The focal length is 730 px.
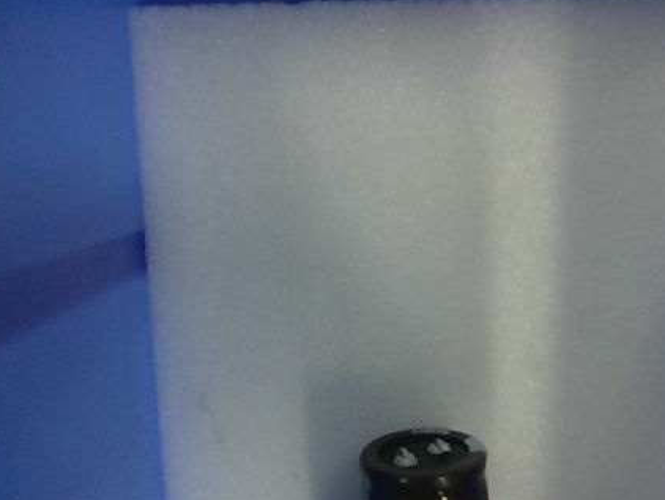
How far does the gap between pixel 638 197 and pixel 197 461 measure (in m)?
0.133

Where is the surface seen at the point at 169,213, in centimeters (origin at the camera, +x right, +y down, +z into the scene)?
(-4.1, -0.9, 18.8)

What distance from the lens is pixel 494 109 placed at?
0.176 meters

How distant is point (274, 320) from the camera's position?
0.190 m

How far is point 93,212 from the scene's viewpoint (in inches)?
6.63

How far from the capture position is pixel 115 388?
0.585 feet

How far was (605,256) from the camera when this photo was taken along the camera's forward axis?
0.177 metres

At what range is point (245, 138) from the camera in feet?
0.600

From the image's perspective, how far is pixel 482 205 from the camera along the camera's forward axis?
0.588 feet

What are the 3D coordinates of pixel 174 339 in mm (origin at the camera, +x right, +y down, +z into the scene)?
(-41, 23, 193)

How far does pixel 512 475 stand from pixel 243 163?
107 millimetres

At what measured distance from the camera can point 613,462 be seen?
0.184 metres

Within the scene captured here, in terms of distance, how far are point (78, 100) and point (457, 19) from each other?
8.8cm

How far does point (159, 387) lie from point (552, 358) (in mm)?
103

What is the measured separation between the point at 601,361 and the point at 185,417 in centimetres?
11.0

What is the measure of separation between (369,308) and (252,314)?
3.0 centimetres

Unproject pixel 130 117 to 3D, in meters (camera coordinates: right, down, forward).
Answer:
(-0.049, -0.032, 0.182)

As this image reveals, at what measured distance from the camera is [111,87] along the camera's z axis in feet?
0.569
